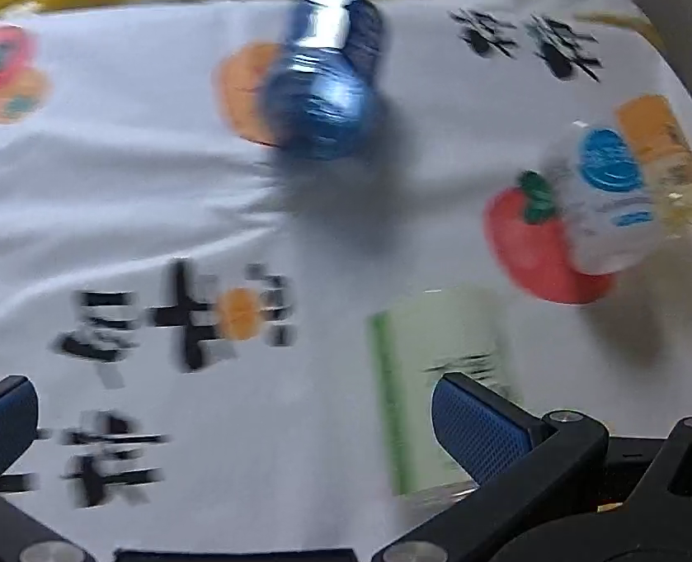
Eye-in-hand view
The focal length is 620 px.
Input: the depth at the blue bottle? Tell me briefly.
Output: 12.0 in.
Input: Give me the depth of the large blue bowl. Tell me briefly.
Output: I can't see the large blue bowl here.
